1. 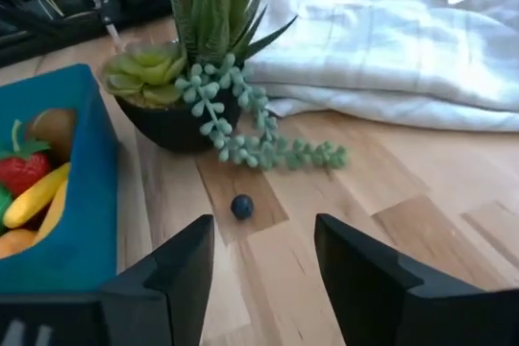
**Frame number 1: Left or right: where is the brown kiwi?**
left

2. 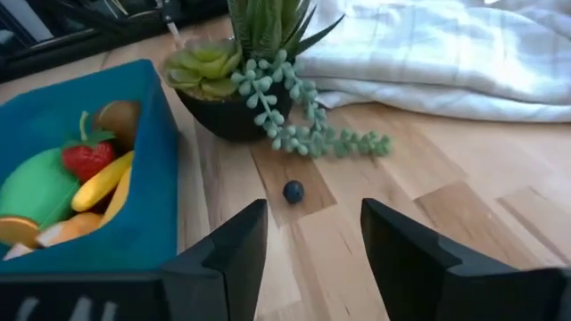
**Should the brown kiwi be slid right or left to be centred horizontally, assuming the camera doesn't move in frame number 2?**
right

